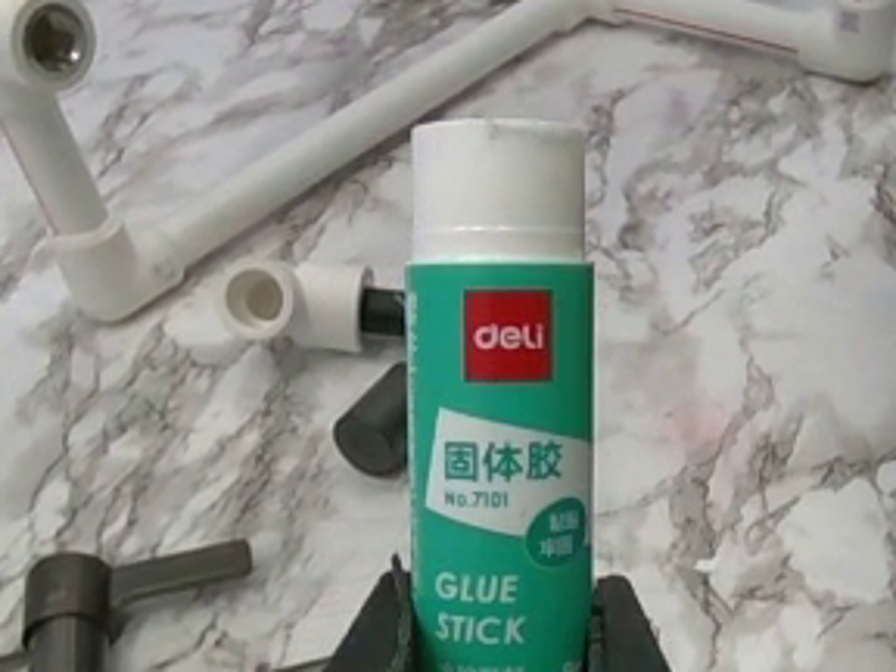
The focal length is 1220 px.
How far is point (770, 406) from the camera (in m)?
0.489
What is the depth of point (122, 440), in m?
0.510
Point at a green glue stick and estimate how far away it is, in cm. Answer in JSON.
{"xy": [502, 287], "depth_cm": 11.9}
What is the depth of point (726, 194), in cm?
60.5
